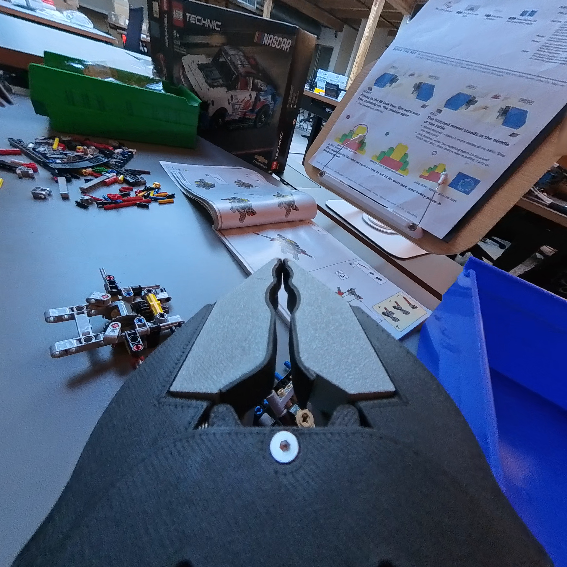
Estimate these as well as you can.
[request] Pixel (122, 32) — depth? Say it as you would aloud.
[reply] four thousand seven hundred twenty-two millimetres
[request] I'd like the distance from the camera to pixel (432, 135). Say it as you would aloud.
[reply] three hundred sixty-eight millimetres
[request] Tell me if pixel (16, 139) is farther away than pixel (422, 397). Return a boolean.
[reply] true
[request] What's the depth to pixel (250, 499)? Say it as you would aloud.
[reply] forty-three millimetres
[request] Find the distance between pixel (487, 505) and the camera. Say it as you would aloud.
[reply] forty-five millimetres
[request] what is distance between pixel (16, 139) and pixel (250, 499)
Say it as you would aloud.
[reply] six hundred thirty-nine millimetres
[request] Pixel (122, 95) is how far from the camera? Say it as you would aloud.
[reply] four hundred sixty-seven millimetres
